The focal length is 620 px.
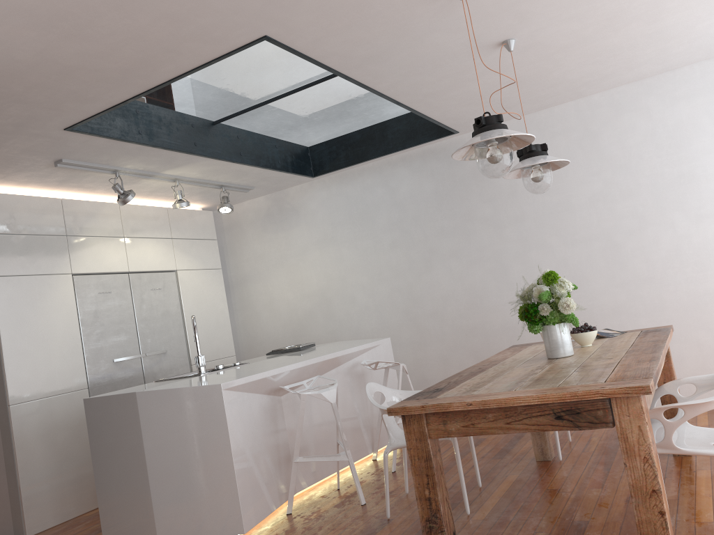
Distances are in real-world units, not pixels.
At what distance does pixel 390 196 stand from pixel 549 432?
2.67m

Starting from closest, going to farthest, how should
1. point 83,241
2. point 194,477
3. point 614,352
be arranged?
point 614,352, point 194,477, point 83,241

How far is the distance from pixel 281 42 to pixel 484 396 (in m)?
1.95

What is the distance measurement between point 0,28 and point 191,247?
3716 millimetres

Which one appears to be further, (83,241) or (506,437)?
(83,241)

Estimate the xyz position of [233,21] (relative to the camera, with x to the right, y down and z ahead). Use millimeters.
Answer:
(-554, -1104, 2770)

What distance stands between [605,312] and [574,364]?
238 centimetres

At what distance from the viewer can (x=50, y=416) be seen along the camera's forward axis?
14.9ft

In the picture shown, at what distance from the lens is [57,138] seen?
3829 mm

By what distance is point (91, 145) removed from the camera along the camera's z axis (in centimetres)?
406

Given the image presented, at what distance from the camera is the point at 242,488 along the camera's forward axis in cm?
340

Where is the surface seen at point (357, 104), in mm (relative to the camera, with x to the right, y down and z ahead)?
(3, -1339, 5064)

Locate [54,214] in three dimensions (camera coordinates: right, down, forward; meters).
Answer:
(-2.39, -0.42, 4.88)

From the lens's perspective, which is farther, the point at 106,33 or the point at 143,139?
the point at 143,139

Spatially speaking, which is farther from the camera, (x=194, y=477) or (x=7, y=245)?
(x=7, y=245)

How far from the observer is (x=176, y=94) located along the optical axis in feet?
13.9

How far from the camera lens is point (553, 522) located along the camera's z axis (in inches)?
114

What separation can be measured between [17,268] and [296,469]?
2.58 m

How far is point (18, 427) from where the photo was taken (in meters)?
4.32

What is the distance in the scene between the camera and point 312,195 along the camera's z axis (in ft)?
20.3

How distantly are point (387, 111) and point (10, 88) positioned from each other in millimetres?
3096

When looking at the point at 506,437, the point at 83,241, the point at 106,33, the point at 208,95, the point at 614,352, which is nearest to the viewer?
the point at 106,33

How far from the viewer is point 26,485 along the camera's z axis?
4.29 meters
